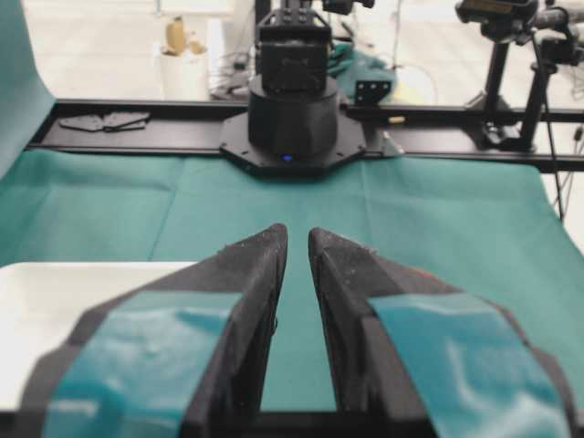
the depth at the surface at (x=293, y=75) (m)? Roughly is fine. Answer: 0.79 m.
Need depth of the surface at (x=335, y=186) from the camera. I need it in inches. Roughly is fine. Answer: 30 in.
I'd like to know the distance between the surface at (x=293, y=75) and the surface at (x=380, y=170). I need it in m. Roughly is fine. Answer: 0.18 m.
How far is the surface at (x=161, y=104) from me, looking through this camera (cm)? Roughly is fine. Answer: 97 cm.
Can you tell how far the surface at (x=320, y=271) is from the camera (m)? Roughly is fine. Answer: 0.14 m.
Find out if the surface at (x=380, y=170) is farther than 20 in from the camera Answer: Yes.
